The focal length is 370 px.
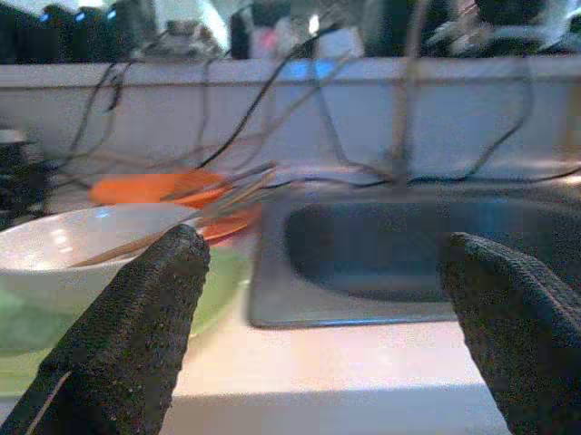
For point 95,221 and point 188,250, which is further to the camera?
point 95,221

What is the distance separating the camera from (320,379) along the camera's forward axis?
231 millimetres

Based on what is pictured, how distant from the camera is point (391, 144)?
2.237 ft

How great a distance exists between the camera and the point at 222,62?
63.1cm

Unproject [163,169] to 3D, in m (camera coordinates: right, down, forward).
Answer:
(-0.238, -0.090, 0.683)

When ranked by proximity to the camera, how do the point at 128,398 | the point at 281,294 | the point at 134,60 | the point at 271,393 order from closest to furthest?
the point at 128,398, the point at 271,393, the point at 281,294, the point at 134,60

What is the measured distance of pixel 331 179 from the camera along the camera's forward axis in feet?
2.30

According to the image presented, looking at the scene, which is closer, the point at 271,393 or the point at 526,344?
the point at 526,344

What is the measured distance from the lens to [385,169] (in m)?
0.69

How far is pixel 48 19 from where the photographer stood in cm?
66.2

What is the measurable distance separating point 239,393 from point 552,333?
0.20 m

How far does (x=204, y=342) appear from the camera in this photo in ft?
0.88

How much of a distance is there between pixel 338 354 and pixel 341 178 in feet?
1.58

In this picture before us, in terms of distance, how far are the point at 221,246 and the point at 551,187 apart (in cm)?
61.8

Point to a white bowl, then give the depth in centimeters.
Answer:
[83,241], 32.8 centimeters

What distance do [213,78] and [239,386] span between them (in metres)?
0.55

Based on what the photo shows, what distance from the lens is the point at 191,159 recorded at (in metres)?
0.68

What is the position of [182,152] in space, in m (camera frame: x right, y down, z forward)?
(-0.202, -0.119, 0.676)
